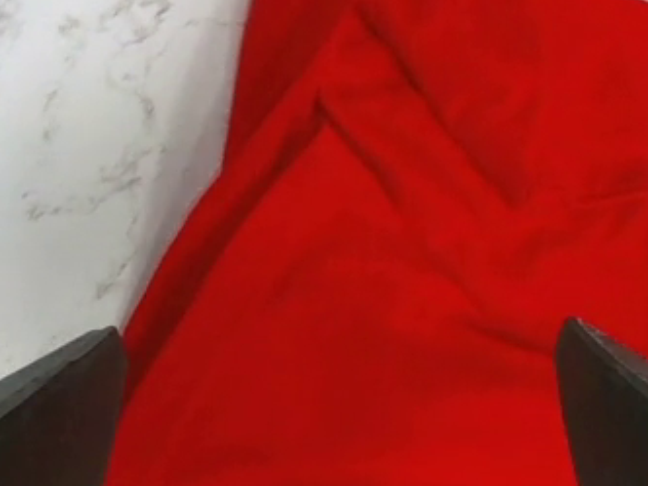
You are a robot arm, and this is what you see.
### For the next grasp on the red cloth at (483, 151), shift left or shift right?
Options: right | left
right

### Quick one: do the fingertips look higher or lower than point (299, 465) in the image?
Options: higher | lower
higher

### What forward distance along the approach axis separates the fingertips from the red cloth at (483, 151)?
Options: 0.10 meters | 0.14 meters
0.14 meters

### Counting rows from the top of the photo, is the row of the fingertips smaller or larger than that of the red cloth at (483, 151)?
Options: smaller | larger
larger

